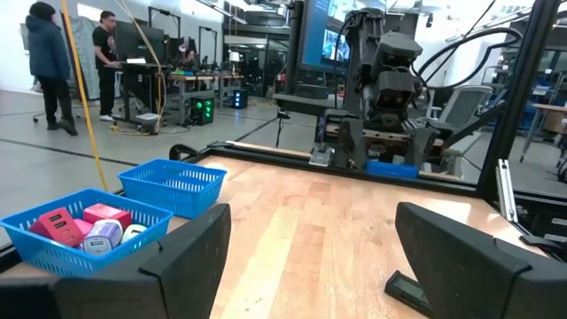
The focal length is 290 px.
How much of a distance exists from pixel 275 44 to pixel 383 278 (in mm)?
4890

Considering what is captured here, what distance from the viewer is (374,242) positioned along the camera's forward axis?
0.461 m

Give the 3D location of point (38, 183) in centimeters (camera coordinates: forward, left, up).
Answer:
(227.0, 198.1, -16.9)

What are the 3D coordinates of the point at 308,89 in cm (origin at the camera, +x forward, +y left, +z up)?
(125.7, -10.0, 32.2)

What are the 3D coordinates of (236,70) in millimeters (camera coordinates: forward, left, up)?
(4851, 844, 1561)

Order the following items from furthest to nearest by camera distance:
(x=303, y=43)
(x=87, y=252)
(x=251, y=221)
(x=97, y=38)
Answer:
(x=97, y=38) → (x=303, y=43) → (x=251, y=221) → (x=87, y=252)

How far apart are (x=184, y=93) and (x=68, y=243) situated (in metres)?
4.110

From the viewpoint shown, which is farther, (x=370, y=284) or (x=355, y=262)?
(x=355, y=262)

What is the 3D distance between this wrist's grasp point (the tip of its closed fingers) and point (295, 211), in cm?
43.2

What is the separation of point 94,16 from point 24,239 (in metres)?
4.991

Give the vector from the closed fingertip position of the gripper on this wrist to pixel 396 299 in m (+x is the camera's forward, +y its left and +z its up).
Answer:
(0.232, -0.123, -0.145)

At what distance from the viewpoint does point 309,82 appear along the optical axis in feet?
4.194

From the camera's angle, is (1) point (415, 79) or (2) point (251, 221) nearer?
(1) point (415, 79)

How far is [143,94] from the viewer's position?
397.0 cm

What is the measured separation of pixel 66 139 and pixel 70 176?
1.183 metres

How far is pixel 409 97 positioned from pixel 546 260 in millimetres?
370

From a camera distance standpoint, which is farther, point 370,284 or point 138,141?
point 138,141

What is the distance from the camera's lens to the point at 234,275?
354 mm

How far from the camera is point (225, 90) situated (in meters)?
4.880

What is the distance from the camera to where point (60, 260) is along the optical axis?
0.972 feet

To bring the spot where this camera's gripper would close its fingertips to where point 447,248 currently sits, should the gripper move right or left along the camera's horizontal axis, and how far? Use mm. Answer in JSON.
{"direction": "right", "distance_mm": 34}

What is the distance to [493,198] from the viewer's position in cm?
68.3

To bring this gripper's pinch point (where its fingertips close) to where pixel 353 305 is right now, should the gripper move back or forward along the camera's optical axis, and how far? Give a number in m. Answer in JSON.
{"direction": "forward", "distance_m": 0.217}

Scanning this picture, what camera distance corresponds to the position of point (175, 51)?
4094 mm

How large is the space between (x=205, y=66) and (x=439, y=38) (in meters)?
3.389

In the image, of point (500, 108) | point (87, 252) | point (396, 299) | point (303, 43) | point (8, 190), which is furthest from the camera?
point (8, 190)

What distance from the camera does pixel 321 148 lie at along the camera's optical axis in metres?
0.854
